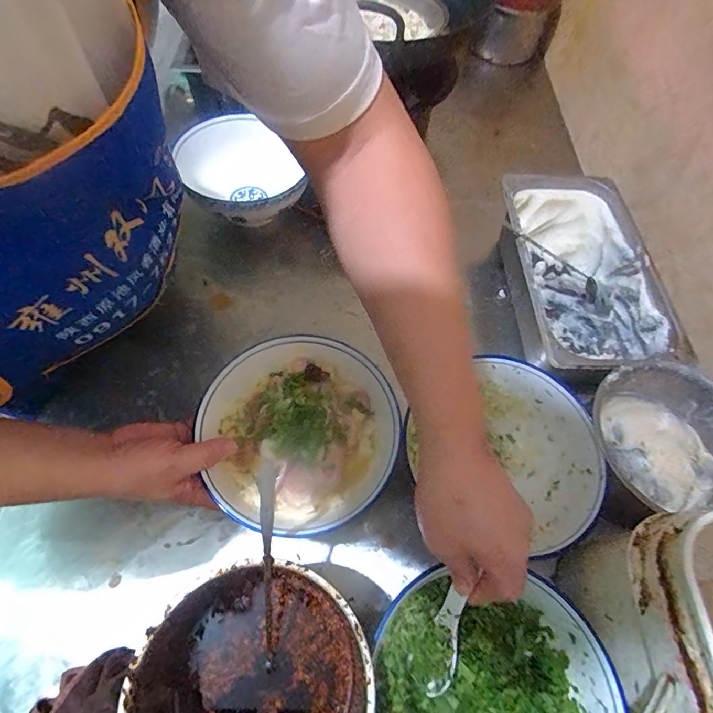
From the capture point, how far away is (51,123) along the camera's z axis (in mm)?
203

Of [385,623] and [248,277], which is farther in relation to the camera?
[248,277]

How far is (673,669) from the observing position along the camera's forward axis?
258 mm

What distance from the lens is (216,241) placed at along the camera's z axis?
0.626 m

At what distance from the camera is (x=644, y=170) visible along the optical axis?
2.016 ft

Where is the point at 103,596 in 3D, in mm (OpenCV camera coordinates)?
(-265, 252, 421)

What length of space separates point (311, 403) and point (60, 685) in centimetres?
34.9

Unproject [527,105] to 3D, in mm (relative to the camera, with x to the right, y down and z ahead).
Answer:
(380, -560, 895)

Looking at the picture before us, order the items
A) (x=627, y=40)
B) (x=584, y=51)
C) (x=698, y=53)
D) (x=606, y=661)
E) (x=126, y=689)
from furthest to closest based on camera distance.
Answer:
(x=584, y=51)
(x=627, y=40)
(x=698, y=53)
(x=606, y=661)
(x=126, y=689)

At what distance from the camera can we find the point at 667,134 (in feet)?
1.874

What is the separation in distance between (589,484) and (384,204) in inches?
13.69

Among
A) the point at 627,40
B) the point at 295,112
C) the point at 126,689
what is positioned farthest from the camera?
the point at 627,40

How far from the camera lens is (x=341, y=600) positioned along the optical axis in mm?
319

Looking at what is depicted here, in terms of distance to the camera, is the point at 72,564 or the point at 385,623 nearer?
the point at 385,623

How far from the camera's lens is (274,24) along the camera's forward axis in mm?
220

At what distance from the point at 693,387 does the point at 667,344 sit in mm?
55

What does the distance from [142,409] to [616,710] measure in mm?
538

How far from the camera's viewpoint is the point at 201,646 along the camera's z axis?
0.361 m

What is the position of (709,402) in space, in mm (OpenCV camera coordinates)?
(391, 51, 445)

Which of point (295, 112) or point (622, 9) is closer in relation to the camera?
point (295, 112)

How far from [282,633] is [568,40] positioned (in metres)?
1.141

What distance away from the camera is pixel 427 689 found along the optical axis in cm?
34.4

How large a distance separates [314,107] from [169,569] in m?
0.453
